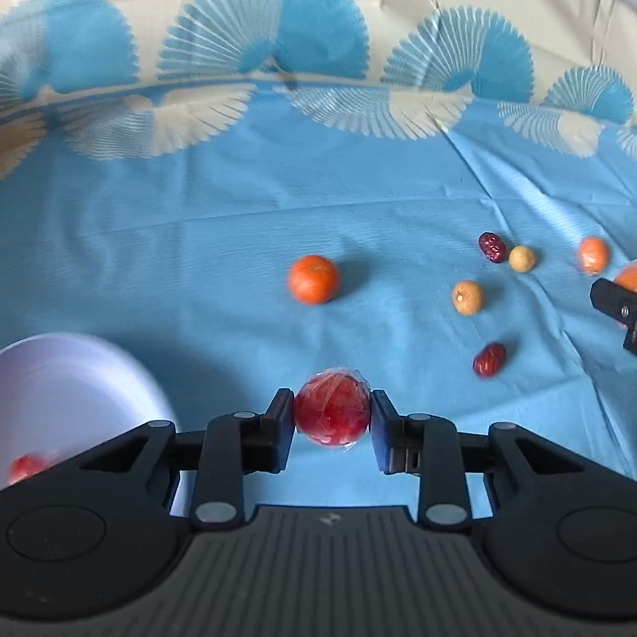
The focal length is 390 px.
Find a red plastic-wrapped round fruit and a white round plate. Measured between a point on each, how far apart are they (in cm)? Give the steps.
Red plastic-wrapped round fruit: at (332, 416), depth ≈ 13.1 cm
White round plate: at (50, 390), depth ≈ 21.7 cm
Offset across the image ≈ 19.8 cm
Depth offset = 21.7 - 13.1 = 8.6 cm
Distance = √(offset across the image² + depth offset²) = √(19.8² + 8.6²) = 21.6 cm
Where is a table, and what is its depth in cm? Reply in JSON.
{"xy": [219, 205], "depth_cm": 34.3}
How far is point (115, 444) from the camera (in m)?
0.079
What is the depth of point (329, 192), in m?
0.367
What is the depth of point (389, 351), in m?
0.280
